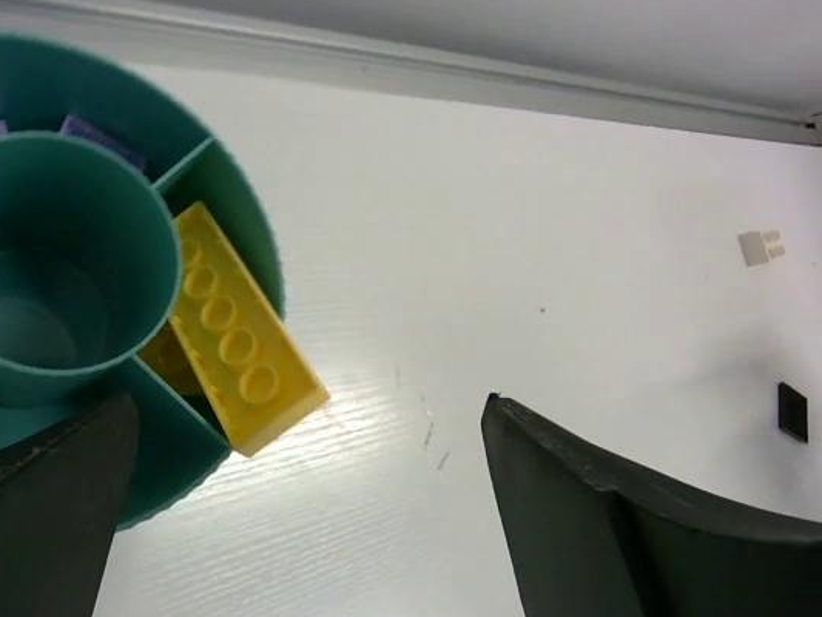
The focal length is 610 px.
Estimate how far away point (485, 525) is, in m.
0.358
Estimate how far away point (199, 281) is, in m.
0.205
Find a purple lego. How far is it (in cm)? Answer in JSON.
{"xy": [76, 121], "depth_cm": 21.3}
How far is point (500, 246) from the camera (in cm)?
41.2
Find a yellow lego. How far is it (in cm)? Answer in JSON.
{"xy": [258, 381], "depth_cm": 19.0}
